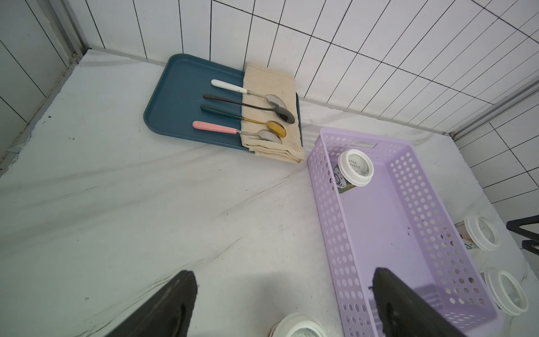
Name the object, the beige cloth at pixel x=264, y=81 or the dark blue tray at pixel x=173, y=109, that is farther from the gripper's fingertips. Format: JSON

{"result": "beige cloth"}

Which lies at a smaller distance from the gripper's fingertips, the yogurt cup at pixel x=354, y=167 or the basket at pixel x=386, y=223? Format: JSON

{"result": "yogurt cup"}

